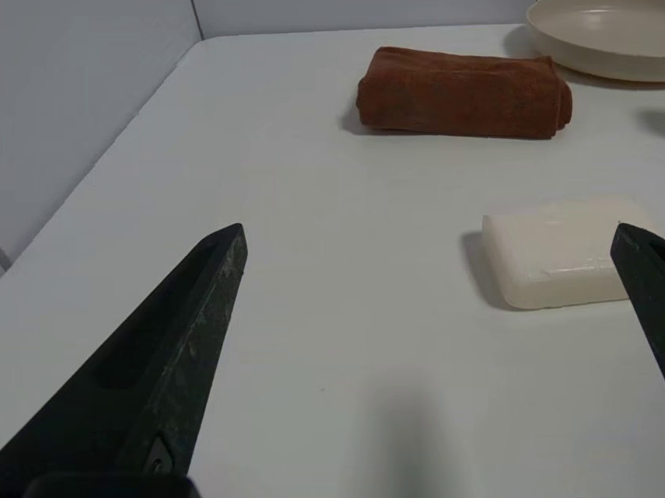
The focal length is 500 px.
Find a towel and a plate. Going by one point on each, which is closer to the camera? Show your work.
Towel: pixel (463, 93), depth ≈ 37.5 cm
Plate: pixel (633, 32), depth ≈ 52.5 cm
Depths: 37.5 < 52.5
Answer: towel
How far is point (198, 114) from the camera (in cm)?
44.4
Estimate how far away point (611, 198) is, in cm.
27.5
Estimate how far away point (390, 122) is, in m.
0.390
